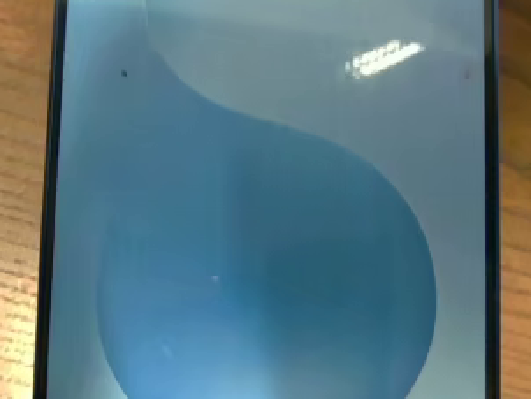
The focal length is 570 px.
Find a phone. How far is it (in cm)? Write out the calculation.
Location: (268, 255)
Opposite edges: (43, 254), (498, 254)
Apparent size = 498 - 43 = 455 px
Actual size: about 7.1 cm
Depth = focal length * actual size / apparent size = 570 * 7.1 / 455 = 8.9 cm
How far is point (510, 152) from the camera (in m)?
0.14
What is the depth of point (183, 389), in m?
0.09
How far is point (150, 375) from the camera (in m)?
0.09
